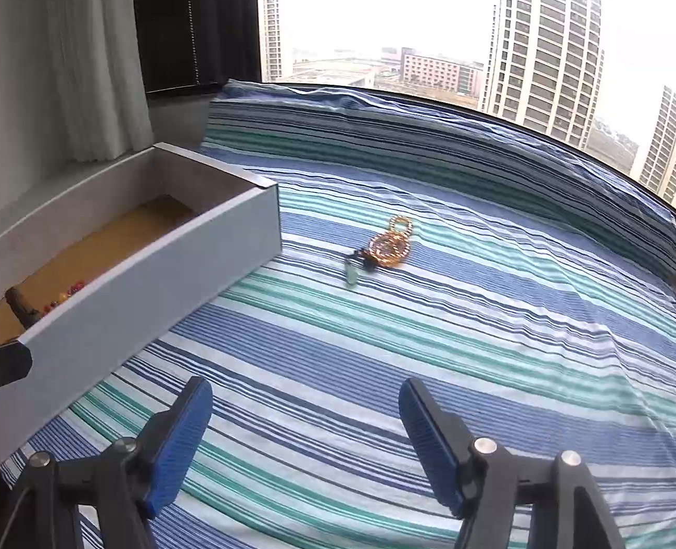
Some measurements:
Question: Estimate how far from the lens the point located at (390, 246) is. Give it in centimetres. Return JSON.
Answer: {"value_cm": 42.6}

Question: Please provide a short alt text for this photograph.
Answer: Two gripper fingers extend over a striped cloth holding a beaded item, beside an open box and a window overlooking tall buildings.

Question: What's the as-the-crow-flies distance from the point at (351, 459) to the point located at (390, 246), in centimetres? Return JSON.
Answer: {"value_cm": 28.0}

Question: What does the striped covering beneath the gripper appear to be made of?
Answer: Woven fabric

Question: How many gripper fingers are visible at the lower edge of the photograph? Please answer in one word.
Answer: Two

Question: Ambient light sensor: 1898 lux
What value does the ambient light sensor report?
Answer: The ambient light sensor reports 1898 lux.

